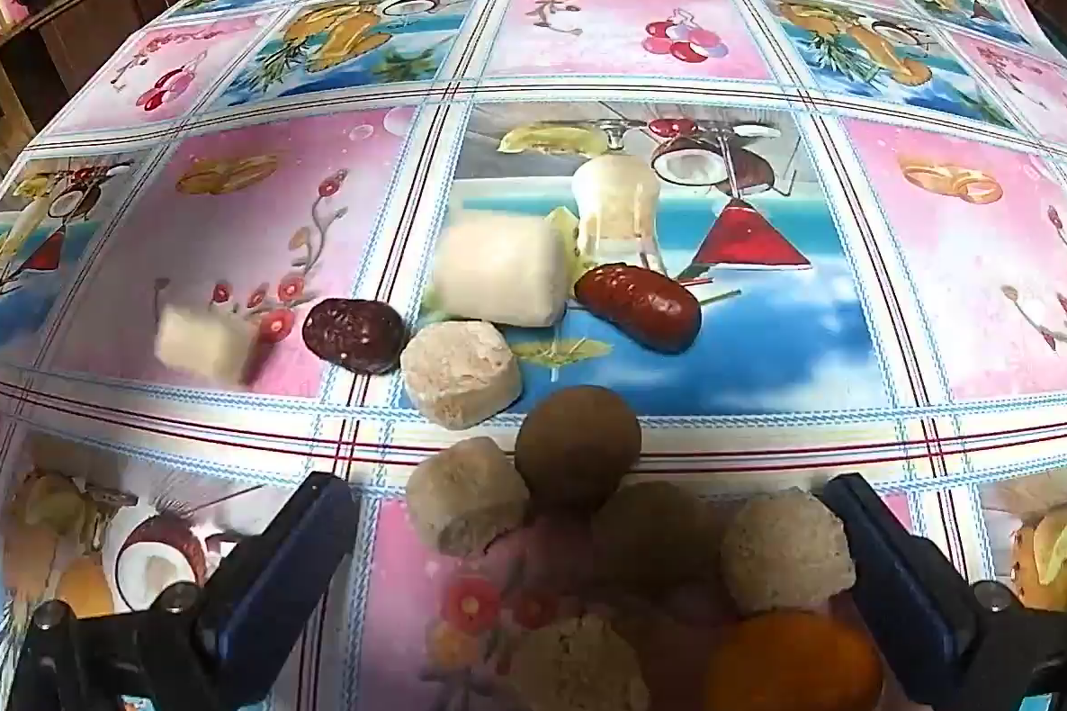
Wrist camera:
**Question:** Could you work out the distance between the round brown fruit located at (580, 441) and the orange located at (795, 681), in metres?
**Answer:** Looks like 0.060 m.

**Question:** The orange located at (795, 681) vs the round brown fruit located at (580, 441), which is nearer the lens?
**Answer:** The orange is closer to the camera.

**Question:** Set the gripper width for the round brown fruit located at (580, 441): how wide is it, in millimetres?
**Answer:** Maybe 22 mm.

